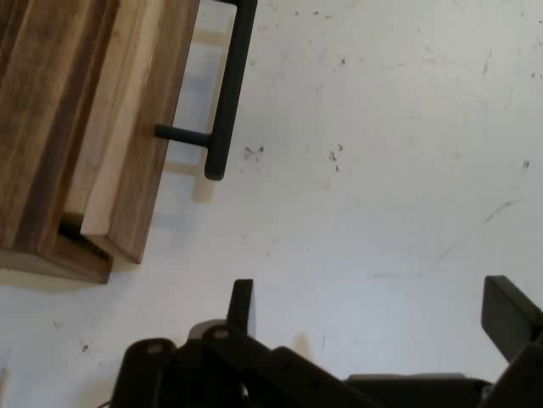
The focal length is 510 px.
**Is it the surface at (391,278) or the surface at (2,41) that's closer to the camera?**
The surface at (2,41).

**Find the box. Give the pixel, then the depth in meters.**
(51,110), 0.305 m

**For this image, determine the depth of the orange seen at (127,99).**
I don't see an orange.

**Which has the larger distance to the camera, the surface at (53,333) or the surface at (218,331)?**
The surface at (53,333).

